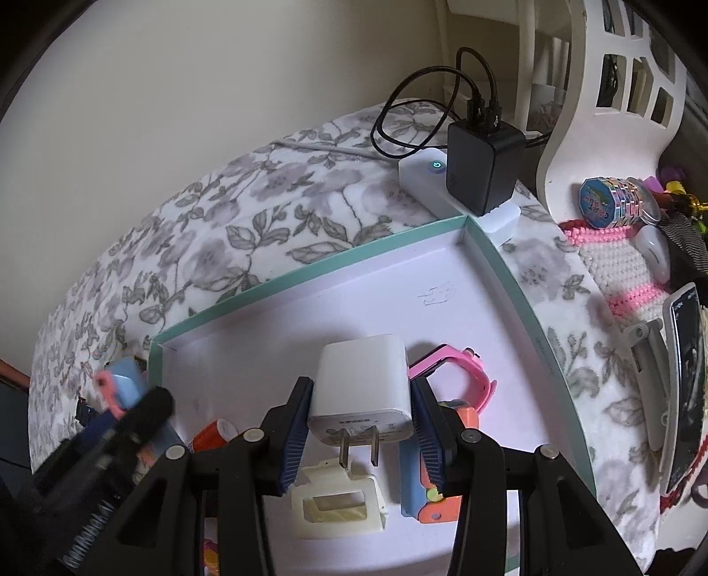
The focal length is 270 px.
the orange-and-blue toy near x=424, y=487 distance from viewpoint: 11.8 cm
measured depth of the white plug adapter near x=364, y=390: 10.2 cm
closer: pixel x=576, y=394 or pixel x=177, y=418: pixel x=576, y=394
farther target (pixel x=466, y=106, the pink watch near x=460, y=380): pixel x=466, y=106
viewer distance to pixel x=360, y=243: 23.0 cm
